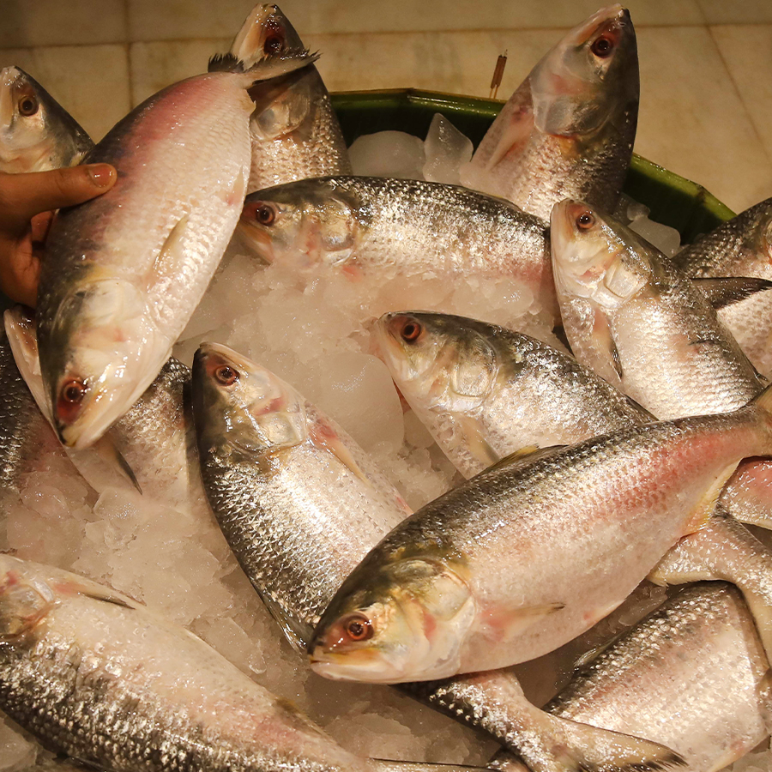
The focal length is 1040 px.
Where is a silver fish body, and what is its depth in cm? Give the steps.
Position in the image: (143, 248)
Opposite edges: (58, 434), (237, 66)
Size in the image = √((237 - 58)² + (434 - 66)²) = 409 px
True size ≈ 28.0 cm
Distance = focal length · true size / size in the image = 1040 · 28.0 / 409 = 71.2 cm
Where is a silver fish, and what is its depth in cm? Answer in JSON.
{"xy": [548, 541], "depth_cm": 68.0}
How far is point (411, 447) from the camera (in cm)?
85.3
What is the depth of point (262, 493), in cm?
72.0
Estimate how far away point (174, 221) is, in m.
0.72
